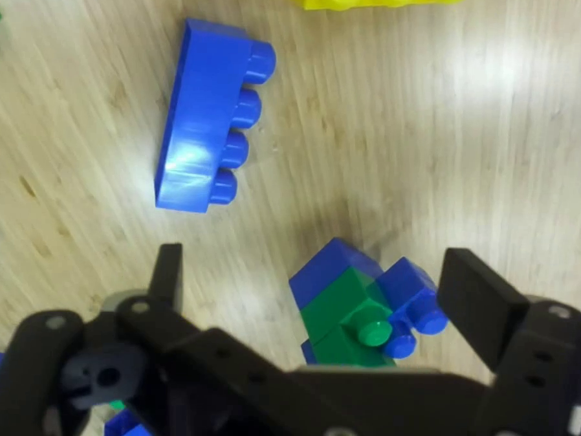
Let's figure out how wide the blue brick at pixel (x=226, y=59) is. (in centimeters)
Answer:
Looks like 5.5 centimeters.
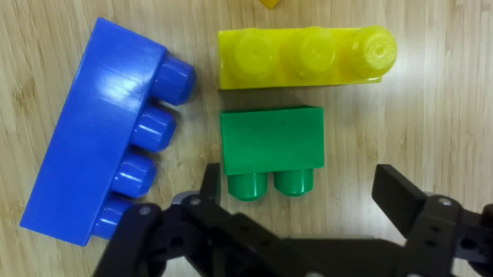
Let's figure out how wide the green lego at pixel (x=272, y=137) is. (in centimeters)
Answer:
Looks like 6.0 centimeters.
